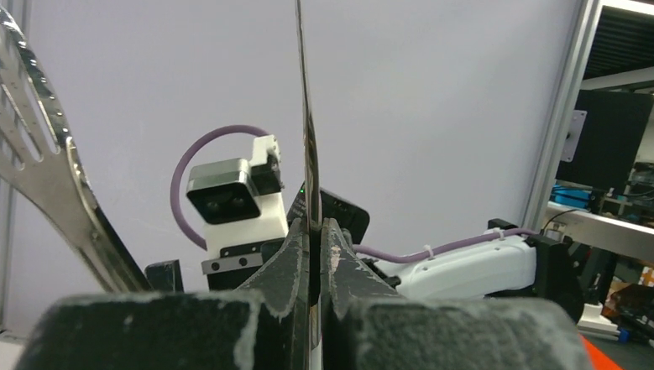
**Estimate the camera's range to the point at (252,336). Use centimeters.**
3.2 cm

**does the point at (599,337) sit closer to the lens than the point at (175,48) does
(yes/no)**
no

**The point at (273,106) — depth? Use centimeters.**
68.6 cm

